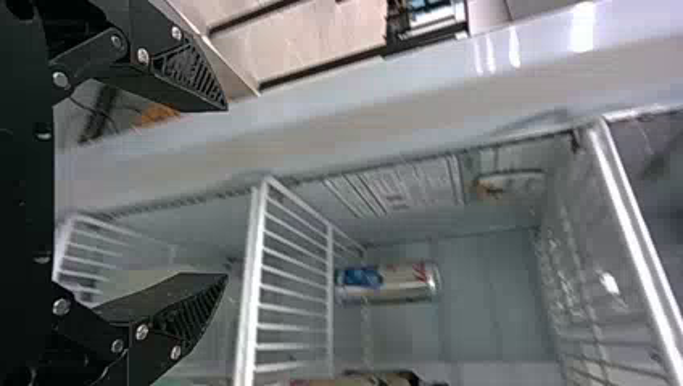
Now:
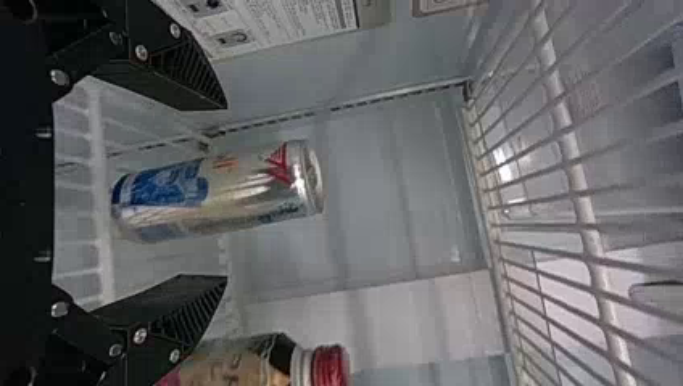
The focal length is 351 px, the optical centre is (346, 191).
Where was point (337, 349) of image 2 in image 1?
[446, 384]
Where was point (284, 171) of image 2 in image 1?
[423, 276]
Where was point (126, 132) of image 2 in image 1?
[335, 245]
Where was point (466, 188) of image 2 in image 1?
[540, 299]
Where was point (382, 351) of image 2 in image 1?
out of view
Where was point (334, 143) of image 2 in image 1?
[444, 258]
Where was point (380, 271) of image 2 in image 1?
[474, 352]
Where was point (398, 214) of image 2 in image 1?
[488, 312]
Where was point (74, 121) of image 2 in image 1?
[324, 242]
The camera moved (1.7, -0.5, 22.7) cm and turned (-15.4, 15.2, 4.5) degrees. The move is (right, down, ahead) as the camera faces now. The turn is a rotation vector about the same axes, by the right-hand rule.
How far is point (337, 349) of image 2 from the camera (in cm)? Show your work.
In image 1: (446, 384)
Lens distortion: small
Corrected for the turn = (446, 384) rotated by (15.4, -15.2, -4.5) degrees = (354, 266)
Disparity in y = 266 - 349 = -83 px
Pixels from centre = 266 - 191 = 75 px
Depth = (focal length × move down - pixels from centre × move ahead) / disparity = (351 × (-0.5) - 75 × 22.7) / (-83) = (-175.5 - 1702.5) / (-83) = -1878 / (-83) = 22.6 cm
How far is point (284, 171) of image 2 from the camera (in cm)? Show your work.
In image 1: (423, 276)
Lens distortion: small
Corrected for the turn = (423, 276) rotated by (15.4, -15.2, -4.5) degrees = (330, 176)
Disparity in x = 330 - 284 = 46 px
Pixels from centre = 330 - 346 = -16 px
Depth = (focal length × move right - pixels from centre × move ahead) / disparity = (351 × 1.7 - (-16) × 22.7) / 46 = (596.7 - (-363.2)) / 46 = 959.9 / 46 = 20.9 cm
